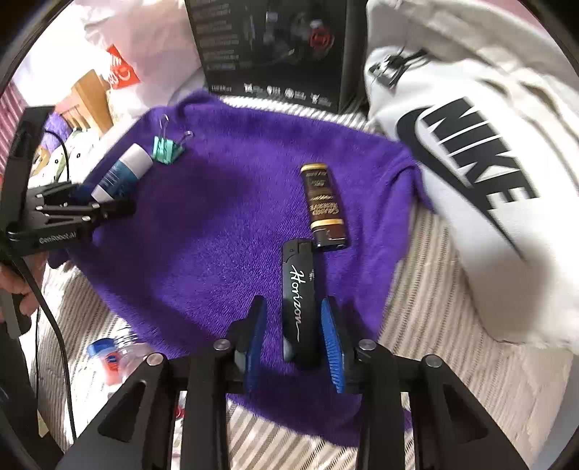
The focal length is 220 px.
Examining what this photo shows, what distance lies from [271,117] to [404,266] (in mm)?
174

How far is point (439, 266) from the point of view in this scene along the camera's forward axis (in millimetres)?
152

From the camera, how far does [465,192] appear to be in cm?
11.3

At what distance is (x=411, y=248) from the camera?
0.160 meters

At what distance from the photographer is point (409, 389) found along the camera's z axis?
0.062m

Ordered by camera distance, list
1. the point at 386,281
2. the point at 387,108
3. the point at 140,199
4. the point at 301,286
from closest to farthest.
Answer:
the point at 386,281 → the point at 301,286 → the point at 387,108 → the point at 140,199

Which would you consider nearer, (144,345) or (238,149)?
(144,345)

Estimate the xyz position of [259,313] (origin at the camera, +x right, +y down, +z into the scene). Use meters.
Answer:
(-0.017, 0.032, 0.102)

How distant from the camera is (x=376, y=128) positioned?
21.2cm

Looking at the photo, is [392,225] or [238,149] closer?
[392,225]

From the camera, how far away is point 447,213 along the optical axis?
139mm

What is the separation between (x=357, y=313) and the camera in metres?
0.118

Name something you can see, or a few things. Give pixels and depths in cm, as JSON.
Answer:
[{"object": "brown lighter", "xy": [323, 206], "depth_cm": 16.1}, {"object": "black lighter", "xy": [300, 307], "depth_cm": 13.0}]

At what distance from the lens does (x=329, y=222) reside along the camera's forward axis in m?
0.154

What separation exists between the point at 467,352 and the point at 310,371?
0.414ft

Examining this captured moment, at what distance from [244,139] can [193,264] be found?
0.137 m

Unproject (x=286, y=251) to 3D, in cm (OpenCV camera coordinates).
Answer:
(-0.5, 0.4, 14.5)

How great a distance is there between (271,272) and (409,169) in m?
0.127
